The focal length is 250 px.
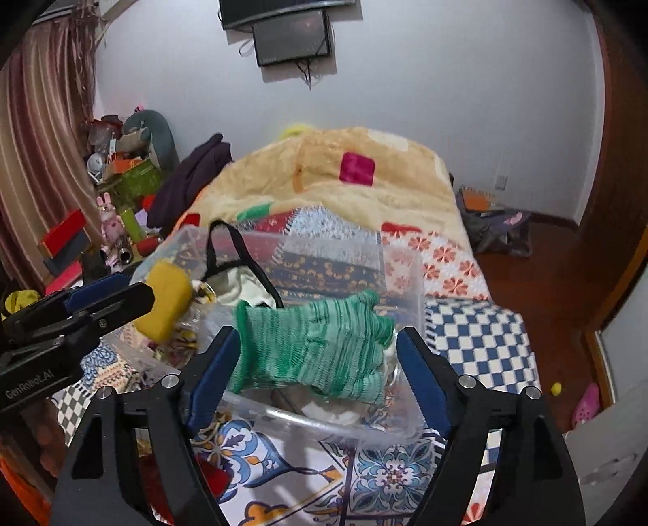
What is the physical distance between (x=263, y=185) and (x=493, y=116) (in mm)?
1363

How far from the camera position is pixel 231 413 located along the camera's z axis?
177 mm

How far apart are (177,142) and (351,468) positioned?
1.931 metres

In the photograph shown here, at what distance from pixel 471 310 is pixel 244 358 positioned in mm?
246

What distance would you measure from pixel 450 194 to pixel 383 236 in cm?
28.9

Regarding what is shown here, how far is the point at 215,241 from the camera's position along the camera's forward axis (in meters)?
0.254

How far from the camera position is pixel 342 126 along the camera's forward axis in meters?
1.241

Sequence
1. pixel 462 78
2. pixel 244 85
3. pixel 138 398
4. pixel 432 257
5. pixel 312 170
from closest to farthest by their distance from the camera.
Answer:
1. pixel 138 398
2. pixel 432 257
3. pixel 312 170
4. pixel 462 78
5. pixel 244 85

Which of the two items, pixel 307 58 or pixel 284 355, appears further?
pixel 307 58

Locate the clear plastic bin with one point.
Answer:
(410, 283)

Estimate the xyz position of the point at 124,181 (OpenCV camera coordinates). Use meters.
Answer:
(-1.180, -0.533, 1.137)

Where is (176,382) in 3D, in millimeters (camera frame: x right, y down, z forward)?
(-47, 38, 67)

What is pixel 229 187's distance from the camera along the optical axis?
672mm

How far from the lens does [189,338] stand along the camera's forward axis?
189 millimetres

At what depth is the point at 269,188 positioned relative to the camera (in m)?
0.624

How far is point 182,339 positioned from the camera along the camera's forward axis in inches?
7.44

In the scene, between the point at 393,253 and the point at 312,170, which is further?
the point at 312,170

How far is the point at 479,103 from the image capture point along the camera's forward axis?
37.12 inches
